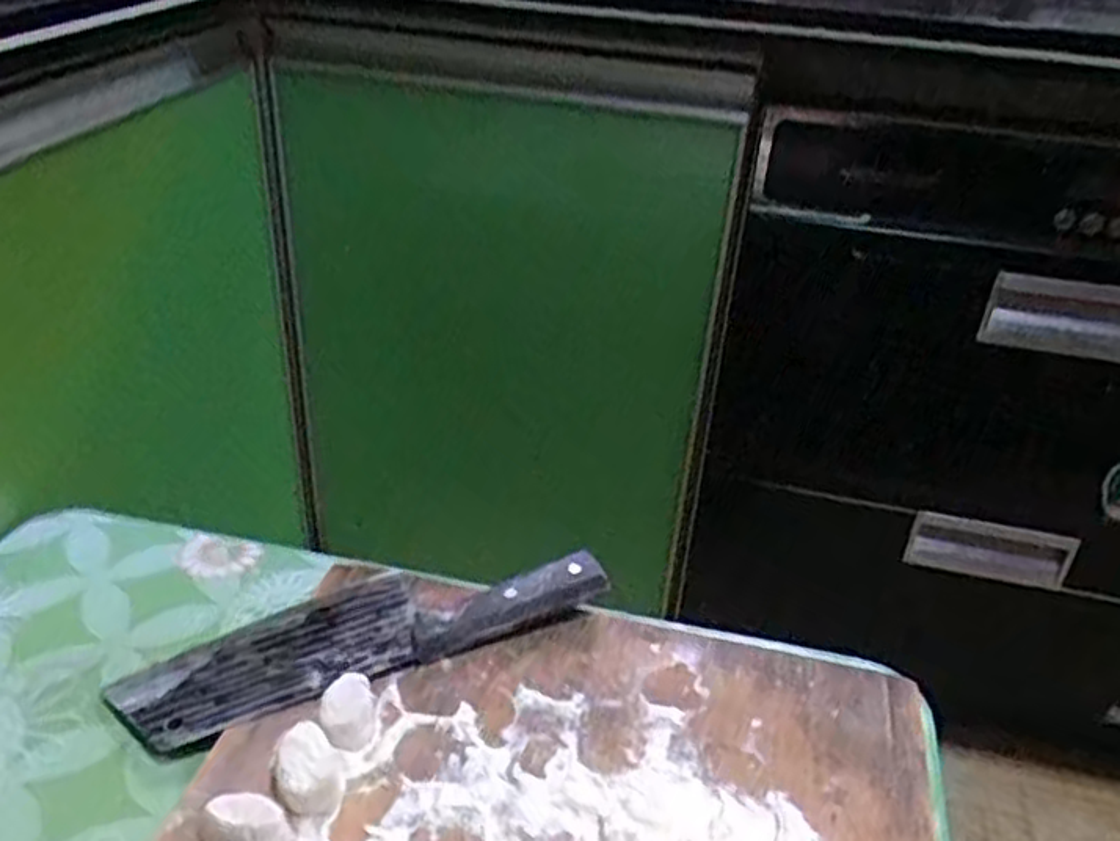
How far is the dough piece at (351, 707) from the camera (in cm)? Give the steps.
Edges: (349, 672), (349, 751)
Physical size: about 4.1 cm
Size in the image = 751 - 672 = 79 px
Focal length: about 930 px
Distance from the camera = focal length * physical size / size in the image = 930 * 4.1 / 79 = 48.3 cm
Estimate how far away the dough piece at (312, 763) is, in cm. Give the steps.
Edges: (307, 720), (307, 817)
Physical size: about 4.8 cm
Size in the image = 817 - 720 = 97 px
Distance from the camera = focal length * physical size / size in the image = 930 * 4.8 / 97 = 46.0 cm
